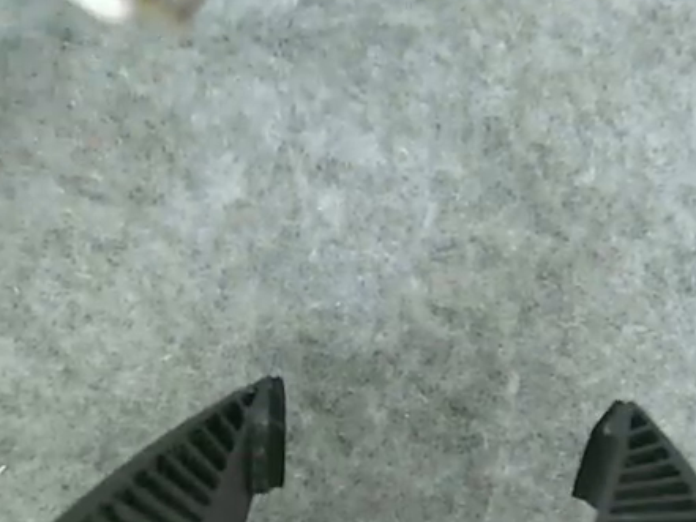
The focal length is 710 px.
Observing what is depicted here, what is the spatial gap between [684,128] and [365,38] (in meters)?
0.085

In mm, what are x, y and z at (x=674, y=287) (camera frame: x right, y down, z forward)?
(80, 7, 180)

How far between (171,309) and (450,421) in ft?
0.217

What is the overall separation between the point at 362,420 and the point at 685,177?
103 mm

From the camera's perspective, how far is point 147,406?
0.141 m

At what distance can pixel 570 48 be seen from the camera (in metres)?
0.181

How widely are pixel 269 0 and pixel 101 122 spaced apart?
47 mm

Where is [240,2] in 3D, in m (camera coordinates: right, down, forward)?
(-0.024, -0.057, 0.159)

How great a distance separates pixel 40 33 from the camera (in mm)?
146

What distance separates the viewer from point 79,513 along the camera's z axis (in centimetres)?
8.8

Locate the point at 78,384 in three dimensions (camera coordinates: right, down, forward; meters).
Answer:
(-0.054, 0.024, 0.139)

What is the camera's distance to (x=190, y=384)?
0.144 meters

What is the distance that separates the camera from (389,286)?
0.160m

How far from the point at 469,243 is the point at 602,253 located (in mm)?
34

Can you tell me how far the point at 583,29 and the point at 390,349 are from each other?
0.094m

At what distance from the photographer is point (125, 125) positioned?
148 millimetres

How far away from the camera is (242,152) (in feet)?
0.505

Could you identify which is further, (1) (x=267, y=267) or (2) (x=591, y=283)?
(2) (x=591, y=283)

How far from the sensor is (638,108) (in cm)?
18.4

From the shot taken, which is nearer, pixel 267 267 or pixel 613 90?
pixel 267 267

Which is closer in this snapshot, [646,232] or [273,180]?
[273,180]
